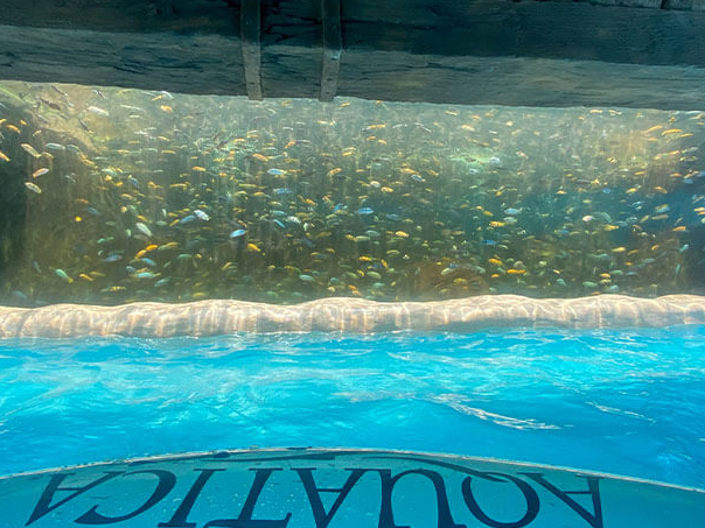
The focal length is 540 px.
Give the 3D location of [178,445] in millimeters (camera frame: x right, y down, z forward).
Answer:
(-1133, 1182, 3497)

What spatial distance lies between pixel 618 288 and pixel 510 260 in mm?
2644

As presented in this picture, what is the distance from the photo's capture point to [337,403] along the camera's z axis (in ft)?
14.5

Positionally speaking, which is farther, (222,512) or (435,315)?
(435,315)

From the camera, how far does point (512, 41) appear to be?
2991 mm

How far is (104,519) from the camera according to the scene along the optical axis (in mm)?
2540

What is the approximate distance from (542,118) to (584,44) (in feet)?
38.7

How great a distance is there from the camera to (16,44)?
9.34 feet

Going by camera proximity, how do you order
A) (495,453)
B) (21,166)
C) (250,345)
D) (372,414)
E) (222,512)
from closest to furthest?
(222,512), (495,453), (372,414), (250,345), (21,166)

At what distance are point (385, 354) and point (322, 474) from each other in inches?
134

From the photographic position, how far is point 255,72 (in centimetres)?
306

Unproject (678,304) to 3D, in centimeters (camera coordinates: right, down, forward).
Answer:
(475, 59, 789)

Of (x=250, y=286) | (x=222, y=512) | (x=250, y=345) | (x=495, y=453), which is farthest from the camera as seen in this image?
(x=250, y=286)

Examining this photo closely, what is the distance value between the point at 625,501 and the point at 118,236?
11.2 metres

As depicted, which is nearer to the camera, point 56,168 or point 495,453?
point 495,453

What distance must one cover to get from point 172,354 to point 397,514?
14.5 feet

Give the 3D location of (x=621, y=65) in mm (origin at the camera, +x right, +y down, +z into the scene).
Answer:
(1552, -1145, 3114)

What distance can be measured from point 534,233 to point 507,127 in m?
2.89

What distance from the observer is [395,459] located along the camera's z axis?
3245 mm

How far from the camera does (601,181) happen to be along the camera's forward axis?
14063mm

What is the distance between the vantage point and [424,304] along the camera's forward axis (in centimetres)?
774

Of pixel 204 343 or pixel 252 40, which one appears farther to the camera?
pixel 204 343

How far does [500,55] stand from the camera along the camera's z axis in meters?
3.00
